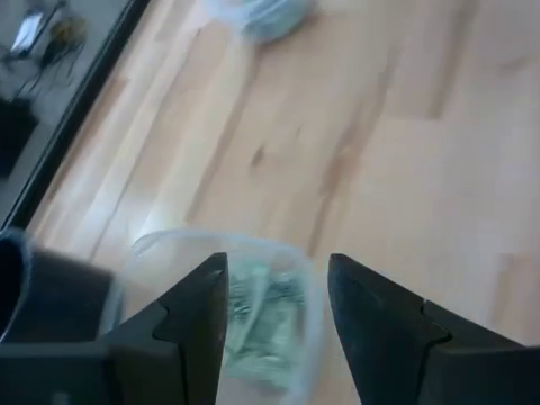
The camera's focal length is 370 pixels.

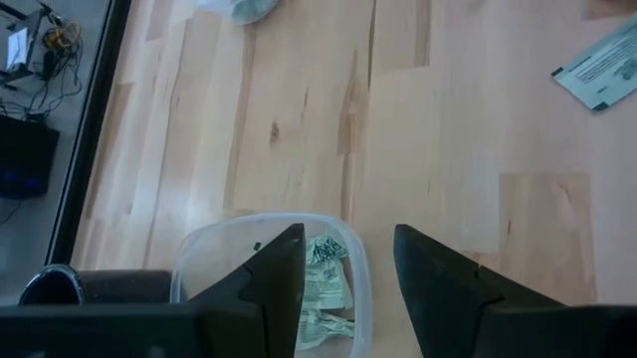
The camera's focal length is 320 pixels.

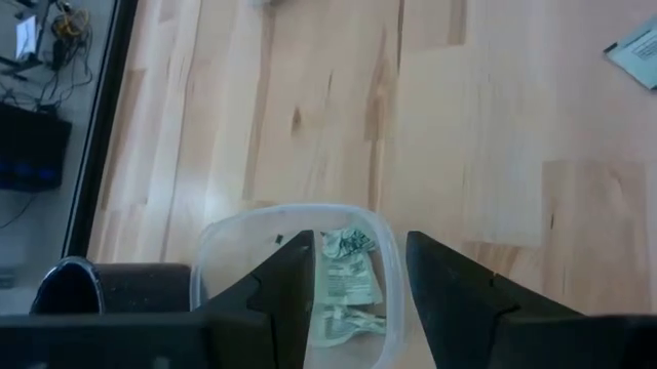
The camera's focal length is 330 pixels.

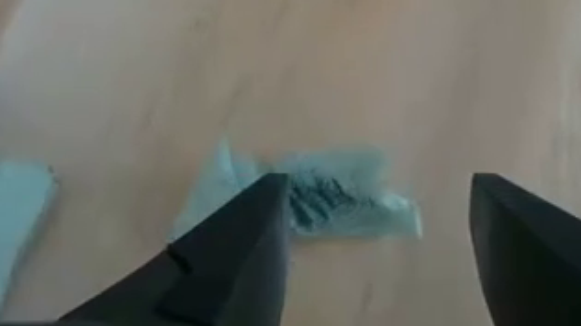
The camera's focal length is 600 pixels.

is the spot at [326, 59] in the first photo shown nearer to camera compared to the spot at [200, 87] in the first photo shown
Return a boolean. true
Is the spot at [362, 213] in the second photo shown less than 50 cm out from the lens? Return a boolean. true
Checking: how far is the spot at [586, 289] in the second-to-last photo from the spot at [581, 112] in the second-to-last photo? roughly 9.4 cm
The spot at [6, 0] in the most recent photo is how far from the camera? About 14.4 cm.
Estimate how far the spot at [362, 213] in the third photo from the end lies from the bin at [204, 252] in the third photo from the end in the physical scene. Approximately 15.2 cm.
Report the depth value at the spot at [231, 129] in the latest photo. Estimated at 13.8 cm.
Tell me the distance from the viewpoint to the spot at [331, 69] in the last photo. Roughly 14.4 cm from the viewpoint.
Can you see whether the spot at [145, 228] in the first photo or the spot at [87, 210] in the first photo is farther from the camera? I think the spot at [87, 210] in the first photo.
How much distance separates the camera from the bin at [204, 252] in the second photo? It's roughly 28.7 cm from the lens.
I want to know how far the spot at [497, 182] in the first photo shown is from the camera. Maybe 21.2 cm.
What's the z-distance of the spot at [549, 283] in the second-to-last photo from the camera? Somewhere near 17.2 cm.
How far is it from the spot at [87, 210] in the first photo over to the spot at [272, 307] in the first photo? The distance is about 24.3 cm.
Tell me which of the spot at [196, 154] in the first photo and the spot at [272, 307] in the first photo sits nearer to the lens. The spot at [272, 307] in the first photo is in front.
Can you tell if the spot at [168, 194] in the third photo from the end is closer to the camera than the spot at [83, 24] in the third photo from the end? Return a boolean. true
